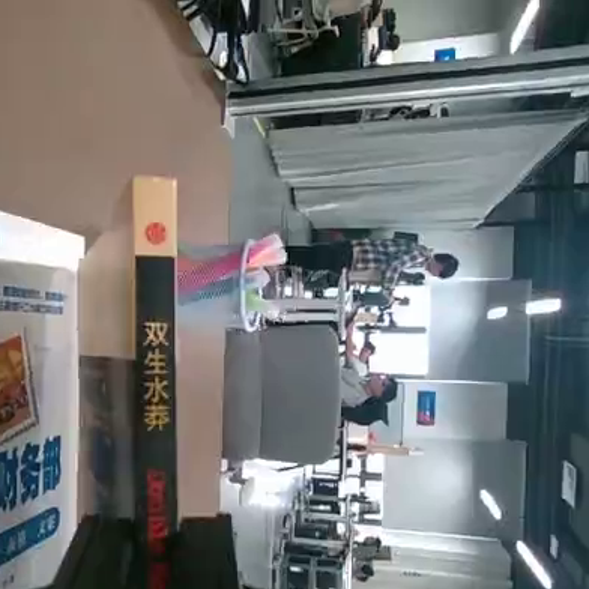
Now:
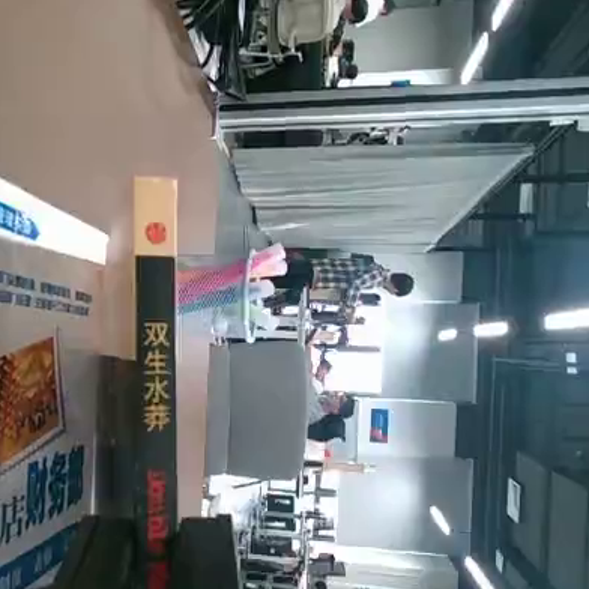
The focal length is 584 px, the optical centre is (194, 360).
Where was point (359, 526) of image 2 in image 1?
[406, 510]
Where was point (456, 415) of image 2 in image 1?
[507, 396]
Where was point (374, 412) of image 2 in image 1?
[421, 394]
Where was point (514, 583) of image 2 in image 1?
[570, 569]
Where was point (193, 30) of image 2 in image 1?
[196, 20]
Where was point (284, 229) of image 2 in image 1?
[324, 209]
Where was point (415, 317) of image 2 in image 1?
[463, 296]
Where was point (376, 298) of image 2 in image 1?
[420, 277]
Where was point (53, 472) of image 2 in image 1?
[25, 461]
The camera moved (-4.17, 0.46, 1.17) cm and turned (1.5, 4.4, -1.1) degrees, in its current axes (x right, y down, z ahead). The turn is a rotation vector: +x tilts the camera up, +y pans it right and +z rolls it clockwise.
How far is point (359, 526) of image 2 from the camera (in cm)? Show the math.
Match in image 1: (406, 510)
Lens distortion: small
Without the rotation = (406, 510) rotated by (-1.5, -4.4, 1.1) degrees = (355, 526)
Disparity in x = 355 - 359 = -4 px, too small to triangulate
Estimated depth: about 623.5 cm
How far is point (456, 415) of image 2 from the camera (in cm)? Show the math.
Match in image 1: (507, 396)
Lens distortion: small
Without the rotation = (507, 396) rotated by (-1.5, -4.4, 1.1) degrees = (451, 415)
Disparity in x = 451 - 456 = -5 px, too small to triangulate
Estimated depth: about 593.9 cm
